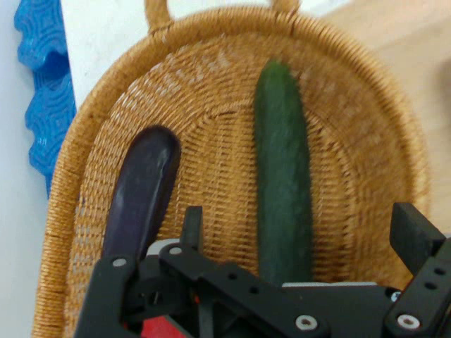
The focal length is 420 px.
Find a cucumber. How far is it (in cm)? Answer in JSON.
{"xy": [282, 177], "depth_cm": 27.9}
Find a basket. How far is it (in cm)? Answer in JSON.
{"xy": [366, 162], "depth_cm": 29.5}
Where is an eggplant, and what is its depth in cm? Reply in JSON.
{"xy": [141, 191], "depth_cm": 32.3}
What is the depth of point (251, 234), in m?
0.327
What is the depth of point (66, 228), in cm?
32.7
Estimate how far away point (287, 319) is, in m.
0.095
